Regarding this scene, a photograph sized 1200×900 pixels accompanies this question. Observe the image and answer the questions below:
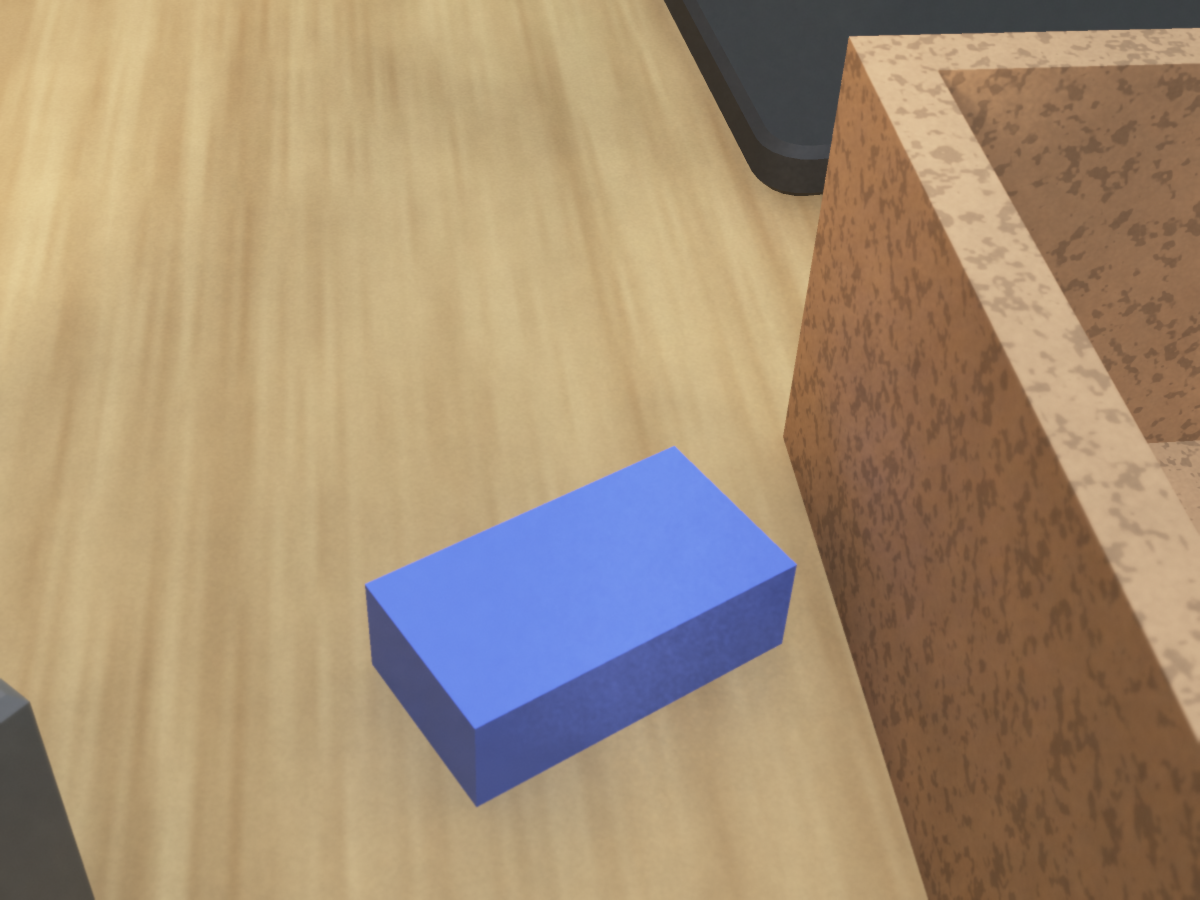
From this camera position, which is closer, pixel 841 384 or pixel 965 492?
pixel 965 492

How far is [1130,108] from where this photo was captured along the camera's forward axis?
0.716ft

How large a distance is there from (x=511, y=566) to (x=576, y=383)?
0.208 ft

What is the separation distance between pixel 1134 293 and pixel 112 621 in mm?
163

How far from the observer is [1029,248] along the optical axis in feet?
0.59

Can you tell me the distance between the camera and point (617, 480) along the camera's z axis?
233mm

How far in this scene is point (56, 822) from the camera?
0.563 ft

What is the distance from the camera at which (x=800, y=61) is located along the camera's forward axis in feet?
1.11

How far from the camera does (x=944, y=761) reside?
193 mm

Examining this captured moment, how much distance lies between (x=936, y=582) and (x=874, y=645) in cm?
3.0

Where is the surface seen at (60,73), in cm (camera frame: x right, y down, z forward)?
(-11.9, -8.3, 34.5)

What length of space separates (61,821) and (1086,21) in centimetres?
28.8

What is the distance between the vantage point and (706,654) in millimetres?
222

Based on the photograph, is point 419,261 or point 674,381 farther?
point 419,261

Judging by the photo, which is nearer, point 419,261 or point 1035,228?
point 1035,228

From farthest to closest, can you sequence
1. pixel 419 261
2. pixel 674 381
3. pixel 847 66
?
pixel 419 261, pixel 674 381, pixel 847 66

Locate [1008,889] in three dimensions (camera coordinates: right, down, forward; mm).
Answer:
(45, 49, 174)

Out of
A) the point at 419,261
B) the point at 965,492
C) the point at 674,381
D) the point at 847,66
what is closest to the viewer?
the point at 965,492

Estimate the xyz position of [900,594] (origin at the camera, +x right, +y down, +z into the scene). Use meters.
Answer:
(0.040, 0.019, 0.207)

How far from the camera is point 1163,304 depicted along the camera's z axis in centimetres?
24.4

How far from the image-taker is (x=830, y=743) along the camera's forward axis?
22.0 cm

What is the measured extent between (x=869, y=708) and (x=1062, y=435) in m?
0.08

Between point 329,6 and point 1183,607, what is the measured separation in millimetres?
286
